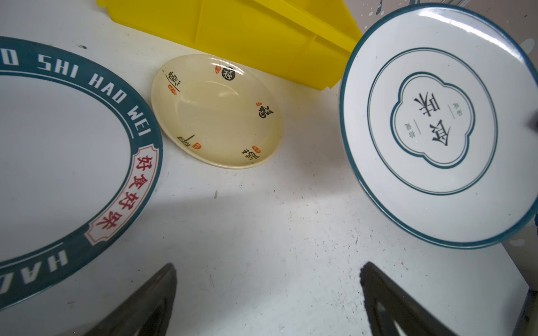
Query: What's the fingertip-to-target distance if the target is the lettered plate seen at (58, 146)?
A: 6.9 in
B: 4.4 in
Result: A: 6.9 in
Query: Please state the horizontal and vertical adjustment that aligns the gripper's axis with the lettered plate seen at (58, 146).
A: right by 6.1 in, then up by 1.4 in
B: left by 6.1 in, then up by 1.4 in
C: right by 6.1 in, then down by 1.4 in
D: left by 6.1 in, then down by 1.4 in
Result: B: left by 6.1 in, then up by 1.4 in
